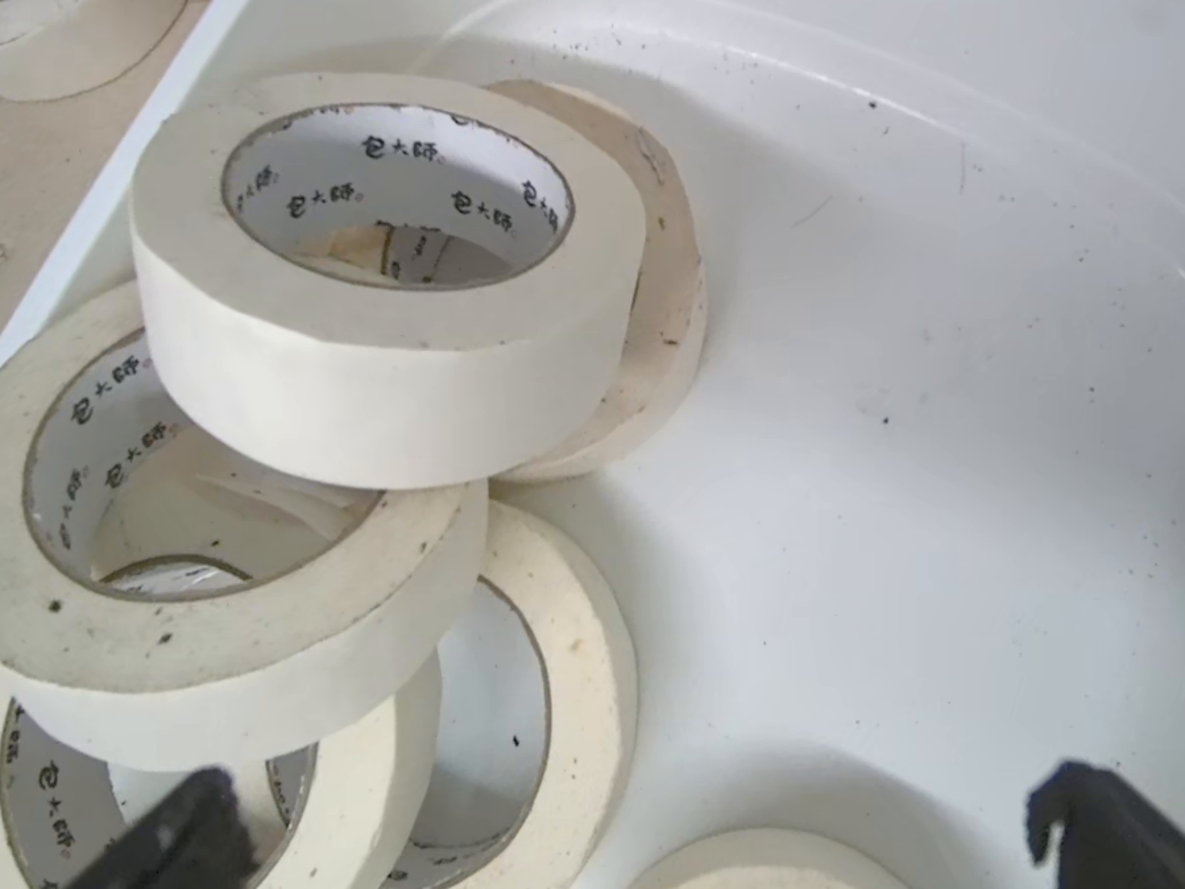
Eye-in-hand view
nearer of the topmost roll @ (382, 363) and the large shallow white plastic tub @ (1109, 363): topmost roll
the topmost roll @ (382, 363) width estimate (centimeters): 10
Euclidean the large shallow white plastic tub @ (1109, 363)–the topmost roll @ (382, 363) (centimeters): 23
